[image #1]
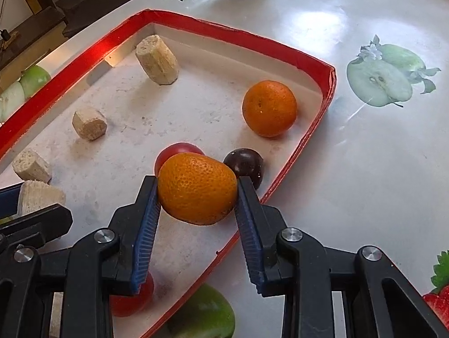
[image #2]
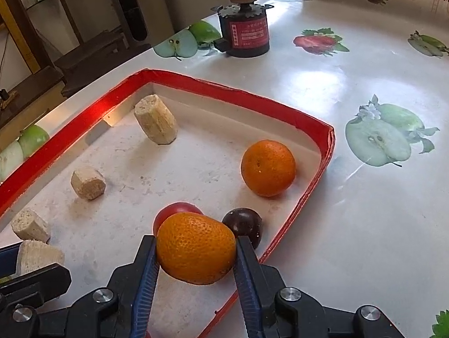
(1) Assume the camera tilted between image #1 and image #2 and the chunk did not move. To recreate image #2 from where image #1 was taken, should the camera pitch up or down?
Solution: up
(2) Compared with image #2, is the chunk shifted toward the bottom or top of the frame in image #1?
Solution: top
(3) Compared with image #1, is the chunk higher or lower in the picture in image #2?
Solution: lower
